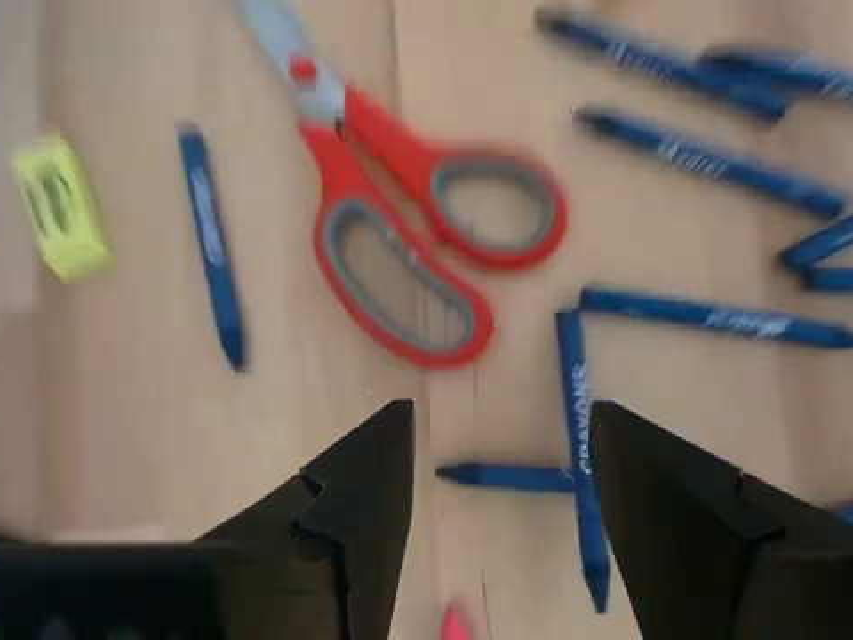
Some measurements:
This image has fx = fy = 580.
The correct sideways move for the gripper to line up with the yellow eraser is to the left.
Direction to move the gripper sideways, toward the scissors: left.
